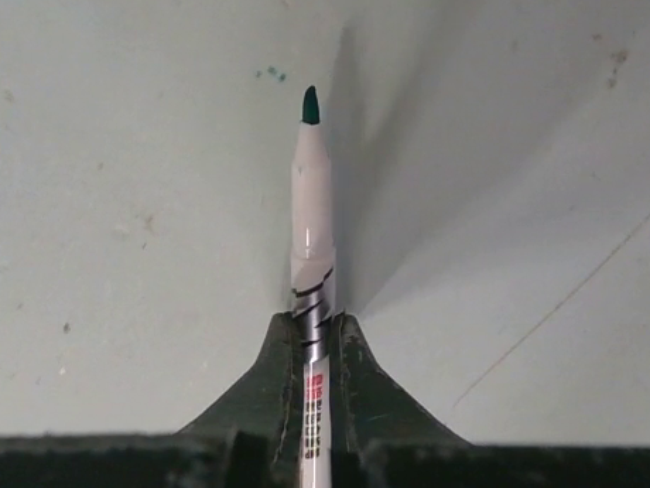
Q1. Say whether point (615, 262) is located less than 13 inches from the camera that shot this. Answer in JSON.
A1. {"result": true}

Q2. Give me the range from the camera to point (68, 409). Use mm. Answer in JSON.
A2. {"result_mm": 172}

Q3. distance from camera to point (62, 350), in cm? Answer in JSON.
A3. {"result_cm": 16.2}

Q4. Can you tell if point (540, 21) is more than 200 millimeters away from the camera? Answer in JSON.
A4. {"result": false}

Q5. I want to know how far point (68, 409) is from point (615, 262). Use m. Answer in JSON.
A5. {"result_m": 0.152}

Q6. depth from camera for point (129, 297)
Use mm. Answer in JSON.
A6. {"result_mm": 154}

